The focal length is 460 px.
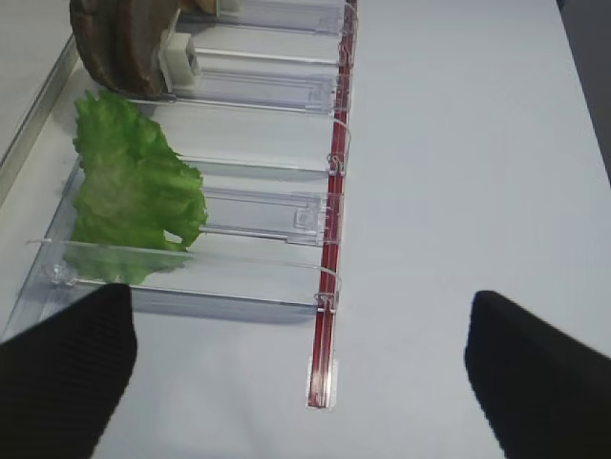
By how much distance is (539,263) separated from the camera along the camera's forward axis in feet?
1.019

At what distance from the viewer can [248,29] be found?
1.390 feet

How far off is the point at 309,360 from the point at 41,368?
0.674 feet

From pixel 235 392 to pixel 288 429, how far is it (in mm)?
36

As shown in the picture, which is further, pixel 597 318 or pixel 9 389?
pixel 597 318

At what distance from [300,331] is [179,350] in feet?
0.235

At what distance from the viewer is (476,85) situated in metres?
0.395

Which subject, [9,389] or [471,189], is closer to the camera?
[9,389]

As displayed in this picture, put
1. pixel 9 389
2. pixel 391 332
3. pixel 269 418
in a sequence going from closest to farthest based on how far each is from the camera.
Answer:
pixel 9 389 → pixel 269 418 → pixel 391 332

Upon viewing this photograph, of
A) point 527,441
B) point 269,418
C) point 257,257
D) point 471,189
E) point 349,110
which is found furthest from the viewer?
point 349,110

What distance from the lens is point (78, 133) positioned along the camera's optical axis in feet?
0.862

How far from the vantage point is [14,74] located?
384 mm

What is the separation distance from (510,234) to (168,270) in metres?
0.230

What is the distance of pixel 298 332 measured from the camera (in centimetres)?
28.1

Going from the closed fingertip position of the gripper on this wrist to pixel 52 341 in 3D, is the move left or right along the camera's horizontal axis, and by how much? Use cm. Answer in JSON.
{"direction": "left", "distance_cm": 4.7}

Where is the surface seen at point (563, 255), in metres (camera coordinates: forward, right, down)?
(0.314, 0.171, 0.027)

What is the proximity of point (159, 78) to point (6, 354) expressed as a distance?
0.298 metres

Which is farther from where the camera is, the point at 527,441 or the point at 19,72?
the point at 19,72

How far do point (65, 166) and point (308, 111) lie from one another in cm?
18.6

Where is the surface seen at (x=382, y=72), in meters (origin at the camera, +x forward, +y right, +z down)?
(0.400, 0.063, -0.122)

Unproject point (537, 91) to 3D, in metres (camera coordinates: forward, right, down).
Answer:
(0.393, 0.191, -0.103)

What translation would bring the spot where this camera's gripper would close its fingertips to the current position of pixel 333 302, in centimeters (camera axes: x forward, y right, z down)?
(16.9, 1.6, 3.0)

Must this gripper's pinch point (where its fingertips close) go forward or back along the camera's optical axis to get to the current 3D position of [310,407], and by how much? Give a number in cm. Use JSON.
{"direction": "forward", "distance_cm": 13.7}

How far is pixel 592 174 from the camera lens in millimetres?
350

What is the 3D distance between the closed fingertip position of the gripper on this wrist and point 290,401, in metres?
0.160

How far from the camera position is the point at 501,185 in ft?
1.122

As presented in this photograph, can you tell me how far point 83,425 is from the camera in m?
0.097
